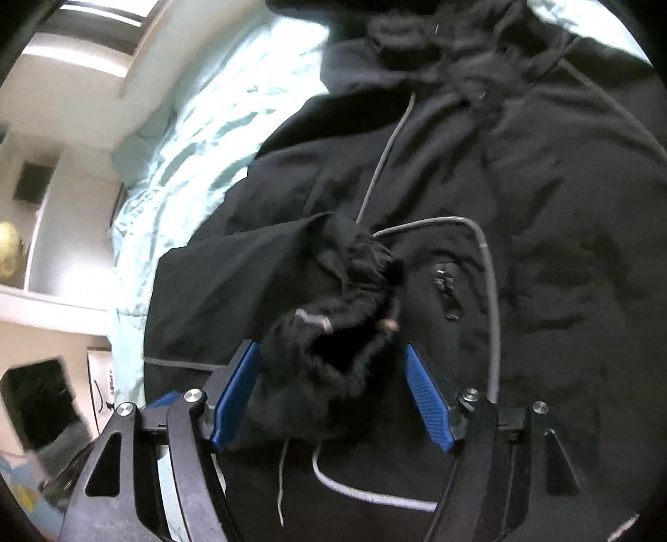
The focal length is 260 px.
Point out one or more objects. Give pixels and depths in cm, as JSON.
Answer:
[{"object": "chest pocket zip", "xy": [444, 284], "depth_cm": 12.3}]

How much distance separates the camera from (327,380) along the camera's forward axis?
0.341ft

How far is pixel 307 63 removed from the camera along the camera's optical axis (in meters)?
0.211

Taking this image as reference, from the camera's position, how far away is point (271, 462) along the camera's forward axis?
6.38 inches

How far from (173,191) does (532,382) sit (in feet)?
1.543

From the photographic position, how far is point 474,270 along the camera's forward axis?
0.378ft

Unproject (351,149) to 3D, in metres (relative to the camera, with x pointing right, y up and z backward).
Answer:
(0.013, 0.084, -0.155)

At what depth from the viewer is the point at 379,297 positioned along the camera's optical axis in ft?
0.388

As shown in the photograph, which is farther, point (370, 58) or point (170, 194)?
point (170, 194)

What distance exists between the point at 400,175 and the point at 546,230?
8.7cm

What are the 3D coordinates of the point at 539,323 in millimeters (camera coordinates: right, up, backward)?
(100, -22, -93)

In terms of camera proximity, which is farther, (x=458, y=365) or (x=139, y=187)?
(x=139, y=187)

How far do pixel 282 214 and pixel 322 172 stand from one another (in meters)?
0.042

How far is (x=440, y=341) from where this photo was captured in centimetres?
12.1

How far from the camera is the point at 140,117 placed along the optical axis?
51.9 cm

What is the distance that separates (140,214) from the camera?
524 millimetres

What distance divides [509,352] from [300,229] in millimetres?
130

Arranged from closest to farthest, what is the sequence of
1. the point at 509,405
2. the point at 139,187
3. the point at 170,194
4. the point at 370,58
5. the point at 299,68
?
the point at 509,405 → the point at 370,58 → the point at 299,68 → the point at 170,194 → the point at 139,187
